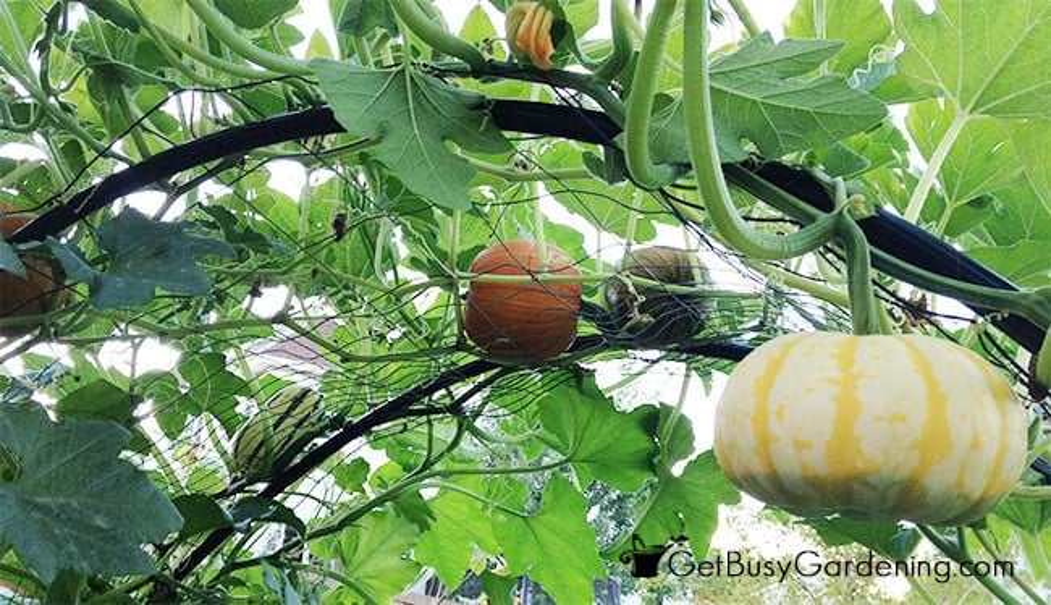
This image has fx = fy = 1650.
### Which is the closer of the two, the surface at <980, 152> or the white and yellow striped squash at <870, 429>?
The white and yellow striped squash at <870, 429>.

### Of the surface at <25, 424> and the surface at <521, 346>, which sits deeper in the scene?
I'd go with the surface at <521, 346>.

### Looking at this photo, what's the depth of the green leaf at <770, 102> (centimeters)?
114.0cm.

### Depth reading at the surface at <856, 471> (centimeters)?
Roughly 103.6cm.

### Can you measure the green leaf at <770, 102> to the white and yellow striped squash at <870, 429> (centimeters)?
The distance is about 24.7cm.

